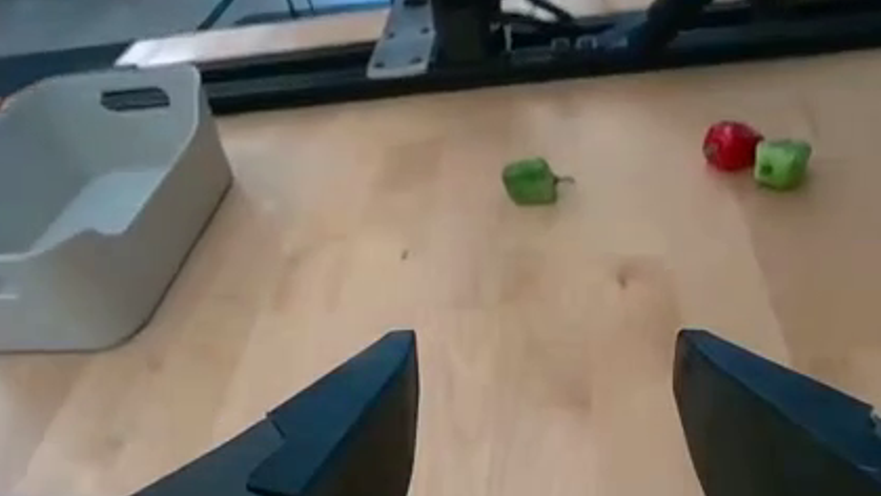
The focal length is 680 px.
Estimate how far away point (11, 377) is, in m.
0.388
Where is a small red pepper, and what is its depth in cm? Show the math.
Location: (730, 139)
Edge pixels: (705, 137), (753, 153)
Size in the image = √((753 - 705)² + (153 - 137)²) = 51 px
Actual size ≈ 3.1 cm
Depth = focal length × actual size / size in the image = 680 × 3.1 / 51 = 41.3 cm
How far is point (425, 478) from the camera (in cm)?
30.3
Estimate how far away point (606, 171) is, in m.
0.449
